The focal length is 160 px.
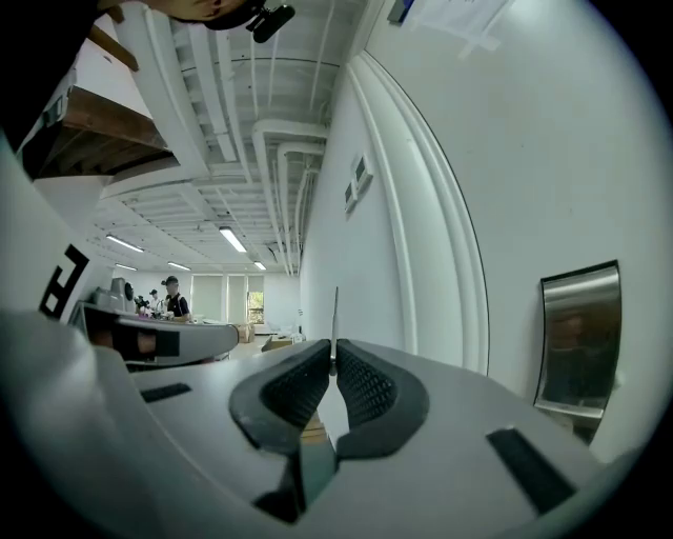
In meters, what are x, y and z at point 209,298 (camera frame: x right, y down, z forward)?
(-3.271, 0.868, 3.407)

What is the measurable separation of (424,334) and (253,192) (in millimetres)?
2307

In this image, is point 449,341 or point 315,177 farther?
point 315,177

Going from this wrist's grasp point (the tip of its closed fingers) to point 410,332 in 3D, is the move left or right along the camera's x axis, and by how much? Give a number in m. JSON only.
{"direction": "right", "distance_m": 0.112}

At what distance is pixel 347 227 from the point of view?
55.9 cm

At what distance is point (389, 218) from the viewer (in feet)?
0.996

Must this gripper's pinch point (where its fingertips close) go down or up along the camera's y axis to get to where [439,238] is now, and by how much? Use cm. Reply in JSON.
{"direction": "up", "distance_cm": 8.6}

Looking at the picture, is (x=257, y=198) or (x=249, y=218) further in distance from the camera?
(x=249, y=218)

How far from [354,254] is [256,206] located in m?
2.241

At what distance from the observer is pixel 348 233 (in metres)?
0.553

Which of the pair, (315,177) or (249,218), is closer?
(315,177)

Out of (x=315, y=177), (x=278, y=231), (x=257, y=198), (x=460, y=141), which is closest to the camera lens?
(x=460, y=141)

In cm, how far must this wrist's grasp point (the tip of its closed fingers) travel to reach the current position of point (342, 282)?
52.4

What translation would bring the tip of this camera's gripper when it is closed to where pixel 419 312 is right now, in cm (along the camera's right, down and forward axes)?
(11.9, 1.2, 9.3)

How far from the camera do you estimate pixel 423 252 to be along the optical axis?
7.88 inches

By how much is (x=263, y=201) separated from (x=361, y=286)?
2194 mm

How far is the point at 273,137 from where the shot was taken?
96.0 cm

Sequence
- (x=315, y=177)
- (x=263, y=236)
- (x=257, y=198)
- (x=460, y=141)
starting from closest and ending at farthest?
(x=460, y=141), (x=315, y=177), (x=257, y=198), (x=263, y=236)

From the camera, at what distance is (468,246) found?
0.150 meters

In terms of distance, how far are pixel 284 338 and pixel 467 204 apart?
3253 mm

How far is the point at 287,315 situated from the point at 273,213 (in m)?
2.663

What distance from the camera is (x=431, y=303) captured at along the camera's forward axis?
0.607ft

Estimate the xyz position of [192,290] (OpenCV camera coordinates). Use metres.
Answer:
(-3.722, 0.655, 3.256)

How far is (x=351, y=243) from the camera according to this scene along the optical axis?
1.706 feet

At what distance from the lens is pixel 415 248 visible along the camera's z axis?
8.28 inches

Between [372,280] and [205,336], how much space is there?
0.335m

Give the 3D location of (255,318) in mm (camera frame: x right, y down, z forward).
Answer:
(-1978, 1294, 3477)
